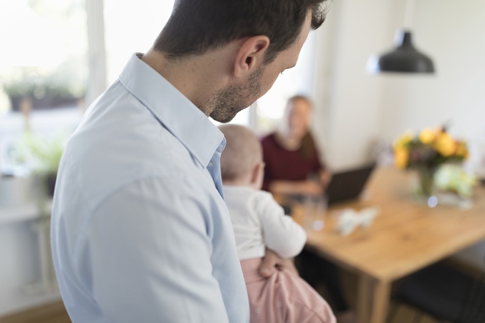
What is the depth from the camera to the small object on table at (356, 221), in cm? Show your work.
Opposite edges: (336, 227), (378, 209)
Actual size across the view ≈ 22.5 cm
Apparent size = √((378 - 336)² + (227 - 209)²) = 46 px
Focal length ≈ 440 px
Depth = focal length × actual size / apparent size = 440 × 22.5 / 46 = 215.2 cm
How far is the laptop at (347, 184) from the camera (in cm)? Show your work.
Opposite edges: (328, 205), (375, 163)
Actual size across the view ≈ 35.8 cm
Apparent size = √((375 - 328)² + (205 - 163)²) = 63 px
Depth = focal length × actual size / apparent size = 440 × 35.8 / 63 = 250.0 cm
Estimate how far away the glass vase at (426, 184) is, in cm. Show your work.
Opposite edges: (426, 166), (423, 197)
Actual size across the view ≈ 19.0 cm
Apparent size = √((426 - 423)² + (197 - 166)²) = 31 px
Depth = focal length × actual size / apparent size = 440 × 19.0 / 31 = 269.7 cm
